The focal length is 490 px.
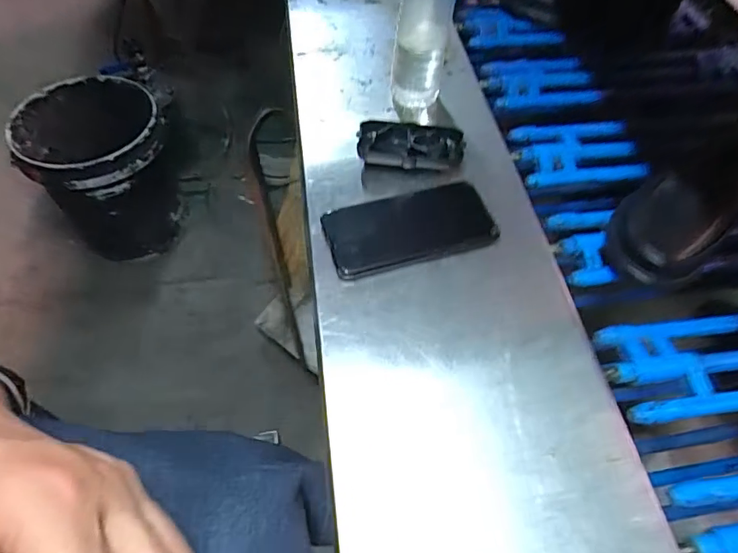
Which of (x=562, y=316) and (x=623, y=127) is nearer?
(x=562, y=316)

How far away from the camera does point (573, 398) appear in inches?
15.65

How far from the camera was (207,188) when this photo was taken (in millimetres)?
1394

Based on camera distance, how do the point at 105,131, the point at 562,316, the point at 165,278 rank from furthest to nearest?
the point at 165,278 → the point at 105,131 → the point at 562,316

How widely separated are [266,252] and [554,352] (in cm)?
98.9

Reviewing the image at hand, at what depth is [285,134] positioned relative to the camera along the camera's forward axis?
4.970 feet

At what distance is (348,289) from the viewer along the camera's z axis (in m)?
0.445

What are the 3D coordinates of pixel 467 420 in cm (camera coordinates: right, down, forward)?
(7.7, 11.3, 38.8)

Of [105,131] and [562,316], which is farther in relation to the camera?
[105,131]

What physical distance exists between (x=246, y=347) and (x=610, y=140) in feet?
3.034

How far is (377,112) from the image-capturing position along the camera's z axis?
58.7cm

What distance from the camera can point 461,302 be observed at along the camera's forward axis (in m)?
0.439

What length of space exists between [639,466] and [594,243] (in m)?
0.242

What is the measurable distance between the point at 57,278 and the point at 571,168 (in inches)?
53.36

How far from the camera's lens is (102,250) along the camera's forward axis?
4.415ft

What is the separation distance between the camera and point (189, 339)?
126.2cm

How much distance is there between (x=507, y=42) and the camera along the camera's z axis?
795 millimetres

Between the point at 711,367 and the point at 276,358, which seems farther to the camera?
the point at 276,358

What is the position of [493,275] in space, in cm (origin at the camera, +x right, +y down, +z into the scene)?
(11.6, -0.1, 45.6)

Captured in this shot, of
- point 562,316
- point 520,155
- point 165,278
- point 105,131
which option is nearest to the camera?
point 562,316

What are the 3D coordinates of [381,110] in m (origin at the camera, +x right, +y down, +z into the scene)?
(0.015, -0.201, 0.589)

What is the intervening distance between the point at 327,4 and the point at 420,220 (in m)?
0.440

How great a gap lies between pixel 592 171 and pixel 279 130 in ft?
3.640
